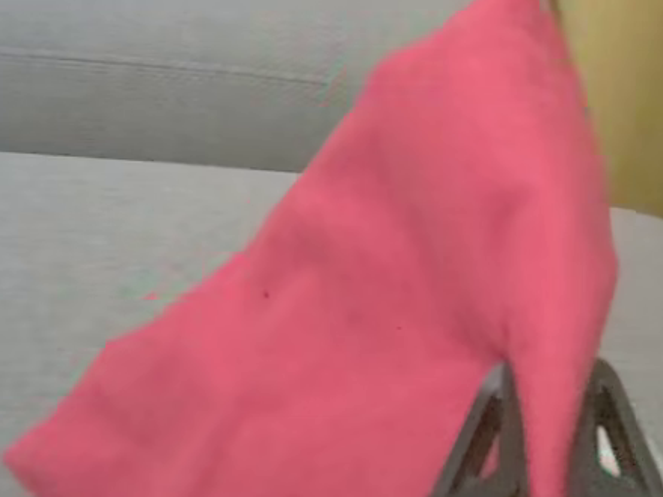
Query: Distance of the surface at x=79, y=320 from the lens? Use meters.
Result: It's about 0.320 m away.
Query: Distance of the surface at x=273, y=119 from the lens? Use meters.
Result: It's about 0.498 m away.
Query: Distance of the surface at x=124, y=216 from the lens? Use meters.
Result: It's about 0.372 m away.
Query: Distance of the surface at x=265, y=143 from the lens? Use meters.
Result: It's about 0.500 m away.
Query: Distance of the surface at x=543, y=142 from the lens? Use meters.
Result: It's about 0.114 m away.
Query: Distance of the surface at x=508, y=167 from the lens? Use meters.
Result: It's about 0.114 m away.
